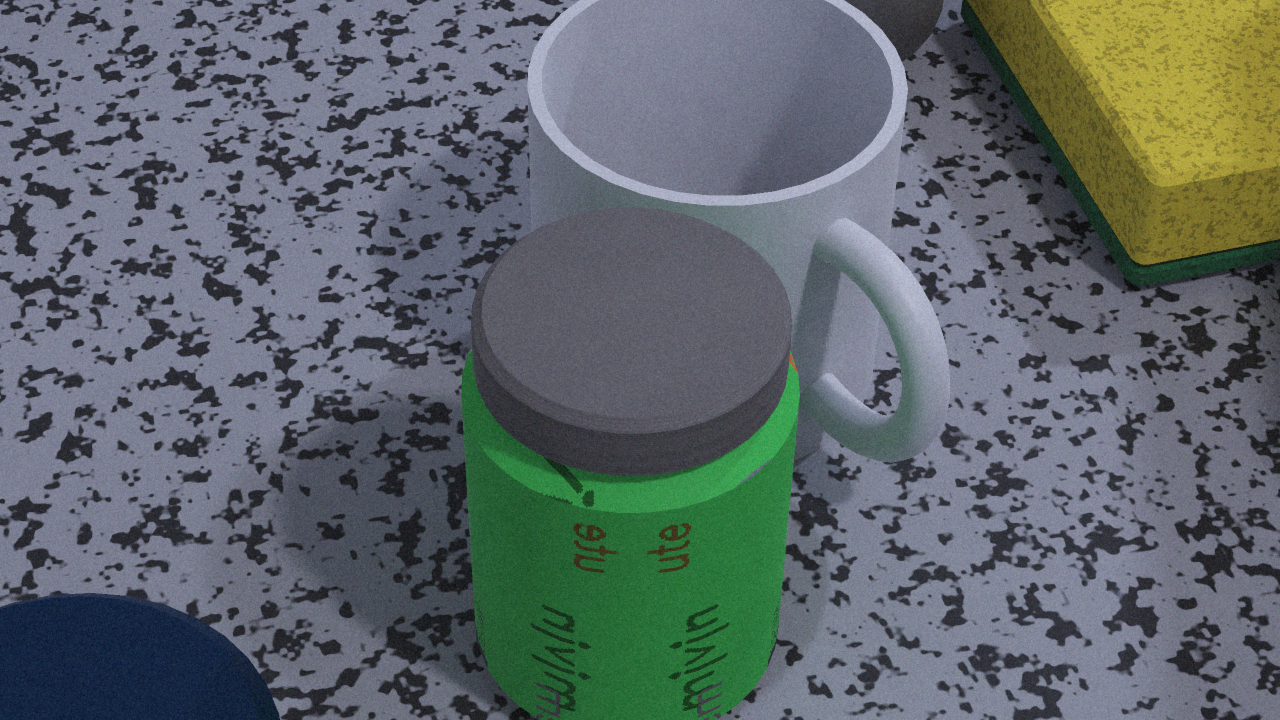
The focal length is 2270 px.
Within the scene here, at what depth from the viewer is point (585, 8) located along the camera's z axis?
496mm

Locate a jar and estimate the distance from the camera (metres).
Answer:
[629, 466], 0.397 metres

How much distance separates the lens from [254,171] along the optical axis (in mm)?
580

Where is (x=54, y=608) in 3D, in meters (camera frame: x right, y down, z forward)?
(-0.113, 0.048, 0.437)

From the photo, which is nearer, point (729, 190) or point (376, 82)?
point (729, 190)

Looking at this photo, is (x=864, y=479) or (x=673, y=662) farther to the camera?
(x=864, y=479)

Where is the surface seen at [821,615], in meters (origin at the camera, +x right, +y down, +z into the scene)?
(0.039, 0.054, 0.482)

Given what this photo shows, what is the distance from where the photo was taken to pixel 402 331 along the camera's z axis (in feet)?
1.773

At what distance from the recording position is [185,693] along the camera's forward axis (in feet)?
1.389

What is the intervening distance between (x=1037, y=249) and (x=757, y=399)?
18.4 cm

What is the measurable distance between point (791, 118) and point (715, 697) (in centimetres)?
14.7

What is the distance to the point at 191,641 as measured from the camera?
0.432 metres

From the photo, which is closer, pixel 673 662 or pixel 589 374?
pixel 589 374

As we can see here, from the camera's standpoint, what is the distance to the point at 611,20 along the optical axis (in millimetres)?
505

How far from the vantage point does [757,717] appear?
0.464m

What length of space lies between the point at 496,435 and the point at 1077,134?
21.4cm

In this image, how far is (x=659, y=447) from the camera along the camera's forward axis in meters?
0.394

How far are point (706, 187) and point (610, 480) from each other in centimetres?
16.2
